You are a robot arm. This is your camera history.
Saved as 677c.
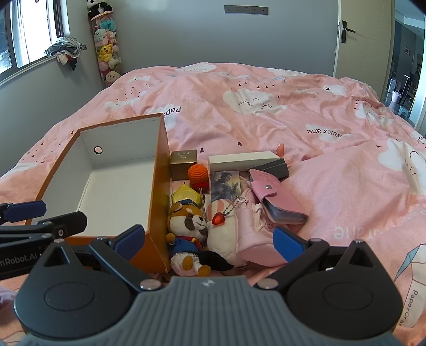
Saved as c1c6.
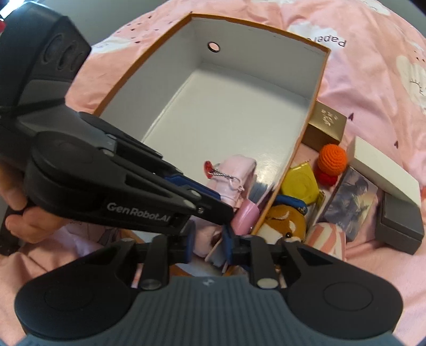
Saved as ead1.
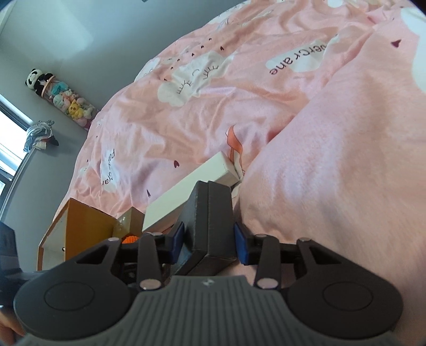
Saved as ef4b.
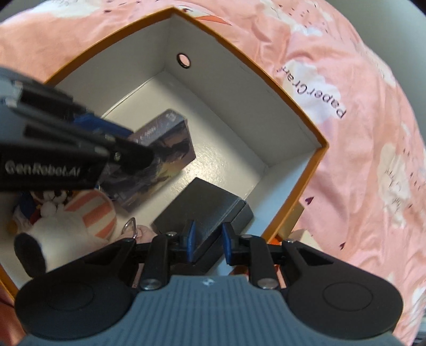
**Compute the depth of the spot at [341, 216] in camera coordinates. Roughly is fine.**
10 in.

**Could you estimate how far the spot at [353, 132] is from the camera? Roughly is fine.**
11 in.

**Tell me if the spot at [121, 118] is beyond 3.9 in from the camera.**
Yes.

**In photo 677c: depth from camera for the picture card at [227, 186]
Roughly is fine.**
15 in.

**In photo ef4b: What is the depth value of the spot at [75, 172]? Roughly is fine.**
3 in.

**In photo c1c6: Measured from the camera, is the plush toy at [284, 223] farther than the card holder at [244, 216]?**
Yes.

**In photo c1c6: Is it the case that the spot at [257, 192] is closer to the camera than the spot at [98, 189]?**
No.

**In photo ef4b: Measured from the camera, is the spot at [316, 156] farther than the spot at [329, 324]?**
Yes.

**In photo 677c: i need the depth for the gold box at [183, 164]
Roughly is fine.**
16 in.

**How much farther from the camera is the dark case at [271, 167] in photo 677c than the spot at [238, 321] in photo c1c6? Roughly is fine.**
12 in.

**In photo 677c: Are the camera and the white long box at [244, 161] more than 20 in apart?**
No.

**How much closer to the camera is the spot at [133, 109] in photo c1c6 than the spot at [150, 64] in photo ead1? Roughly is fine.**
26 in.

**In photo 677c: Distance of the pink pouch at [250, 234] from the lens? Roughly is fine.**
9 in.

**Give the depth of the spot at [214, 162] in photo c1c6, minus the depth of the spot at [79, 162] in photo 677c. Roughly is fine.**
-4 in.

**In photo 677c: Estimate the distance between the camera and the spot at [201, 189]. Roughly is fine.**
15 in.

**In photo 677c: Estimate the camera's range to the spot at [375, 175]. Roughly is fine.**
10 in.

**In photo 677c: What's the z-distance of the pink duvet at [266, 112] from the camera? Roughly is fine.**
24 in.

